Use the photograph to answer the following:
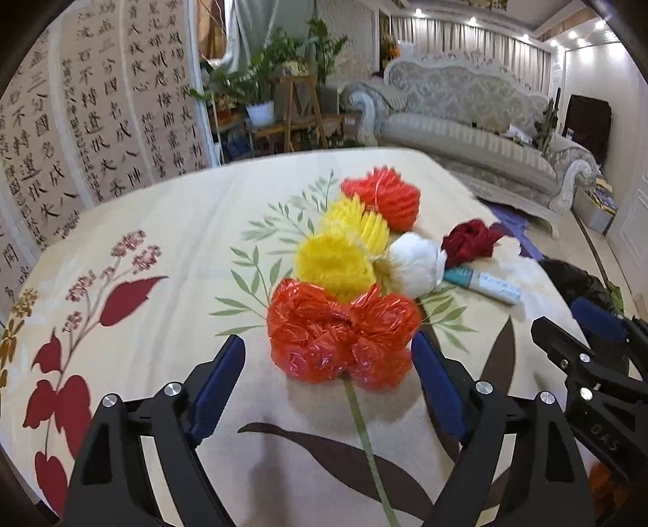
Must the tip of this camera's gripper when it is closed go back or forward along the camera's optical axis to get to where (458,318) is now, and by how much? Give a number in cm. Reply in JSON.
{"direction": "forward", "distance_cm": 2.4}

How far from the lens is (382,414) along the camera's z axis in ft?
0.377

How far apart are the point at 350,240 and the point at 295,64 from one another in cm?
137.9

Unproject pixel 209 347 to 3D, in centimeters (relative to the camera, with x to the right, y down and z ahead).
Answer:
(-7.7, 4.9, 14.5)

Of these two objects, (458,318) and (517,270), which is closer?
(458,318)

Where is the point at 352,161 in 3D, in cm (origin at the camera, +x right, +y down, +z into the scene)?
(3.9, -16.9, 35.1)

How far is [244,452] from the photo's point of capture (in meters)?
0.100

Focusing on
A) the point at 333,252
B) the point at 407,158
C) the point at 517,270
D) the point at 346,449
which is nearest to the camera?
the point at 346,449

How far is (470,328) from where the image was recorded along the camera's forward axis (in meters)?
0.148

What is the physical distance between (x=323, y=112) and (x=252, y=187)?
123.2cm

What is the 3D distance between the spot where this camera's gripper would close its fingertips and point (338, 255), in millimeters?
48

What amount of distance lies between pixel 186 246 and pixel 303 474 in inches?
8.77

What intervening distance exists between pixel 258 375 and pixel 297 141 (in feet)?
4.814

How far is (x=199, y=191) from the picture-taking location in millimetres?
312

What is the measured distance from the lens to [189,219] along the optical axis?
0.843 feet

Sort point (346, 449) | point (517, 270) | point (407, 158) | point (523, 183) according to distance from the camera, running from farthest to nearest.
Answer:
point (523, 183) > point (407, 158) > point (517, 270) > point (346, 449)

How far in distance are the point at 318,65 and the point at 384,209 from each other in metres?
1.403

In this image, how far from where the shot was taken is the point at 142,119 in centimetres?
61.8

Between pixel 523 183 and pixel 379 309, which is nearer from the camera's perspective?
pixel 379 309

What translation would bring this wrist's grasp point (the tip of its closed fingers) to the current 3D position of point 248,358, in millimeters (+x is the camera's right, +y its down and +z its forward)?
(-48, 18, 10)

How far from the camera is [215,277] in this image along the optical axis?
189mm

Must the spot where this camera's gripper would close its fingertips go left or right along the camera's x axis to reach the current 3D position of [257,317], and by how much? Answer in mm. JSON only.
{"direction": "left", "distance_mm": 47}

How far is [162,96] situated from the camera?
63.6 cm

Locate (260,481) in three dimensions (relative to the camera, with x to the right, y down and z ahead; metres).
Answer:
(-0.034, 0.105, 0.089)

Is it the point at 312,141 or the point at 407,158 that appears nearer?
the point at 407,158

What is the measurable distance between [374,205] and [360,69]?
401.7cm

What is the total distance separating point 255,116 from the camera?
42.20 inches
